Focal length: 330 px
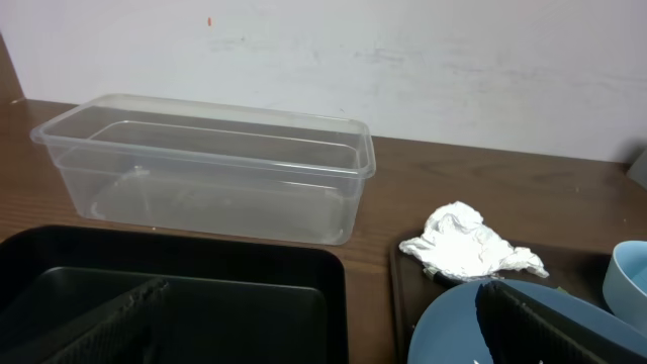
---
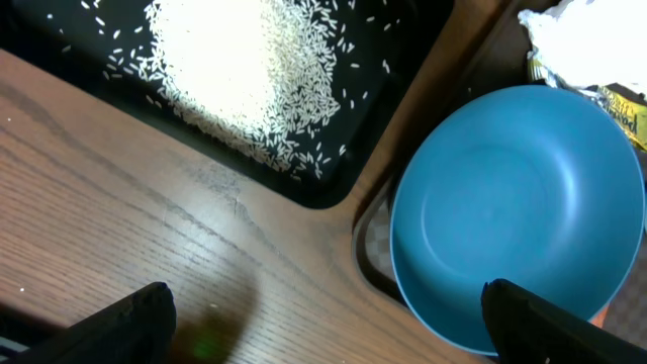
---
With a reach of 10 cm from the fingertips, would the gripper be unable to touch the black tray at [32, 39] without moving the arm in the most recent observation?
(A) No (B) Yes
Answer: (B)
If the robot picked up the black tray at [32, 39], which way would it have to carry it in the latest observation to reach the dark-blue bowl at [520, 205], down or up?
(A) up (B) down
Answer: (B)
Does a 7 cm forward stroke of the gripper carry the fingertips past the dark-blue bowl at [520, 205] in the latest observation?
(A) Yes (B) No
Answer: (B)
